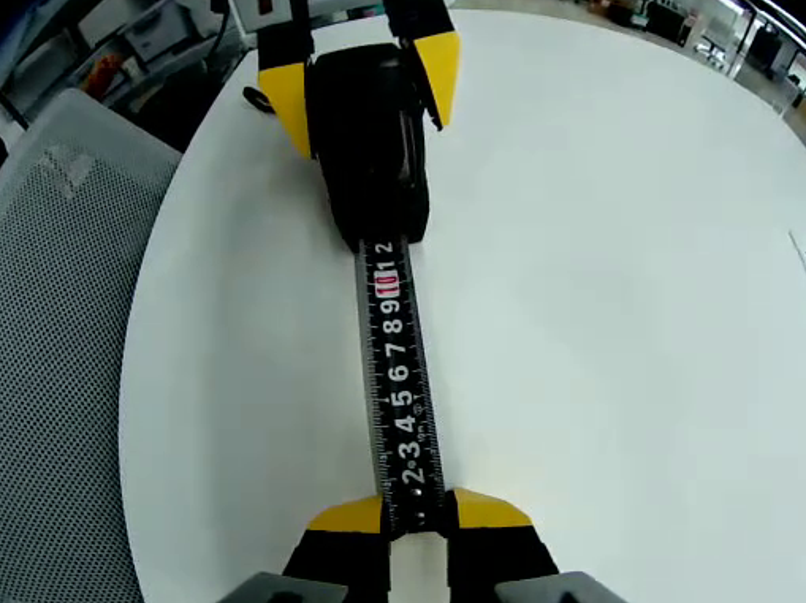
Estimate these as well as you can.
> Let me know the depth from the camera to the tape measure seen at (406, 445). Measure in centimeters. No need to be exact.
12
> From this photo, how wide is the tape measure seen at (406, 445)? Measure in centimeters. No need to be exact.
2
